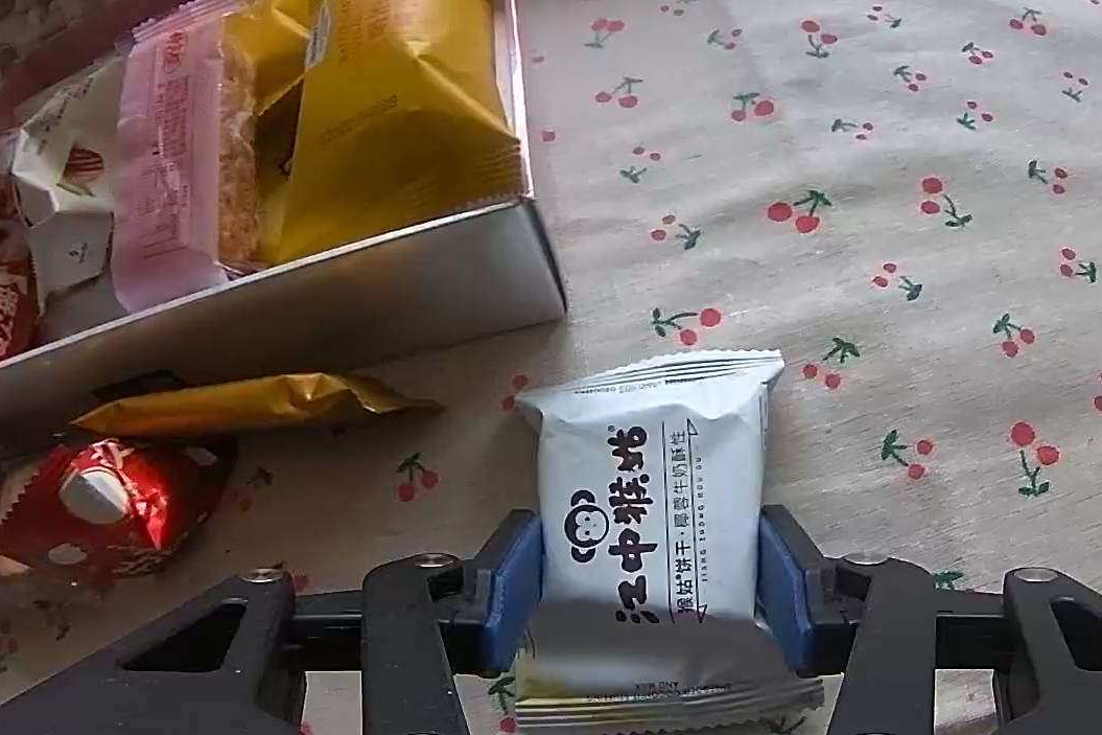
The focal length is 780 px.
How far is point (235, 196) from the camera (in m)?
0.180
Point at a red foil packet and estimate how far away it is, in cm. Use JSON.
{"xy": [100, 513], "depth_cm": 13.8}
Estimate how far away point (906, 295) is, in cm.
19.2
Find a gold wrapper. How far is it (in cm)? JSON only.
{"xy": [280, 400], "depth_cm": 15.9}
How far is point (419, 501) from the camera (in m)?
0.177
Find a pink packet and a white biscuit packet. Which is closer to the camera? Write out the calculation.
Pink packet: pixel (164, 254), depth ~ 16.6 cm
White biscuit packet: pixel (651, 453), depth ~ 13.3 cm
Compare the depths: 13.3 < 16.6
Answer: white biscuit packet
